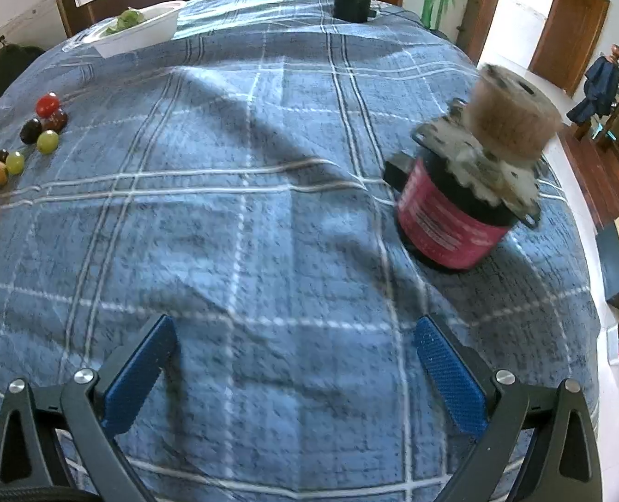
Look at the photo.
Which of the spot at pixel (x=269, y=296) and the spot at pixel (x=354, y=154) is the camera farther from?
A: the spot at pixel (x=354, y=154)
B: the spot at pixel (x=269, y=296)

A

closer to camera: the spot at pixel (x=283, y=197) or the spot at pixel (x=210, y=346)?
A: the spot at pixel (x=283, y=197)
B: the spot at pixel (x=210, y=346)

B

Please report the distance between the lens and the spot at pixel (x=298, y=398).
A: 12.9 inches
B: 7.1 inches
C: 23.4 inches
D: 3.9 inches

D

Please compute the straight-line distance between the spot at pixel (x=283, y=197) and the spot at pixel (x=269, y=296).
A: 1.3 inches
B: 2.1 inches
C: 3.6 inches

B

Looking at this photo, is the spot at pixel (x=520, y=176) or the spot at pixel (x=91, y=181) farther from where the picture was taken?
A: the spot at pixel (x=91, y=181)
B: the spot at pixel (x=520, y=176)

A

